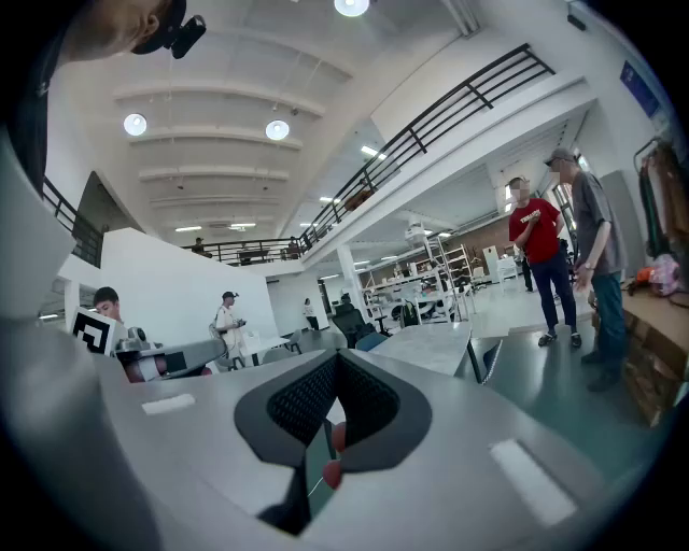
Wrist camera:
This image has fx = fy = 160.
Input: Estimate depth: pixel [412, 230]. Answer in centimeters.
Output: Looks like 247 cm.
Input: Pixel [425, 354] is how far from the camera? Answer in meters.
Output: 0.84 m, roughly.
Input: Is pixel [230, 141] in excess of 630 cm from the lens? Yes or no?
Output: no
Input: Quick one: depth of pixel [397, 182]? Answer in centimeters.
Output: Somewhere near 230 cm.
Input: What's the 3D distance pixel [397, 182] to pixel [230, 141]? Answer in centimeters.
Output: Straight line: 475 cm.
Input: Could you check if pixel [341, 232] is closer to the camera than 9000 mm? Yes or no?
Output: yes
